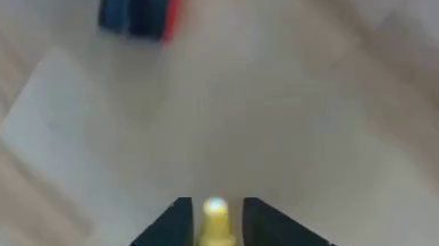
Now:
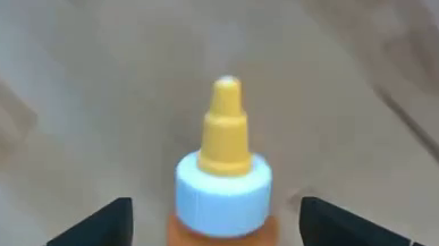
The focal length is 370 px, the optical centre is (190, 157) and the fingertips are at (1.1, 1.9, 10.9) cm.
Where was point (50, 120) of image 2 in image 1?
[106, 230]
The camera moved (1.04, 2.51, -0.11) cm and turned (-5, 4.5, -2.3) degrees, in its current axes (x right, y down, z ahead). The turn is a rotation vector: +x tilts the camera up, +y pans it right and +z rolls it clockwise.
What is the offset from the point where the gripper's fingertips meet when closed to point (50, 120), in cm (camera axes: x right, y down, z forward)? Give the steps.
Match in image 1: (106, 230)
Lens distortion: small
With the camera's turn undone = (106, 230) rotated by (5, -4.5, 2.3) degrees = (74, 194)
Disparity in y = 194 − 120 = 74 px
Pixels from centre = 194 − 157 = 37 px
Depth = (focal length × move down − pixels from centre × move ahead) / disparity = (370 × 2.51 − 37 × (-0.11)) / 74 = (928.7 − (-4.07)) / 74 = 932.77 / 74 = 12.6 cm
Right of the camera = (x − centre x) × depth / focal length = (50 − 190) × 12.6 / 370 = -4.8 cm
Down from the camera = (y − centre y) × depth / focal length = (120 − 157) × 12.6 / 370 = -1.3 cm
From the fingertips = (right, down, depth) − fingertips = (-4.8, -1.3, 12.6) − (1.1, 1.9, 10.9) = (-5.9, -3.2, 1.7) cm
Between the fingers? no
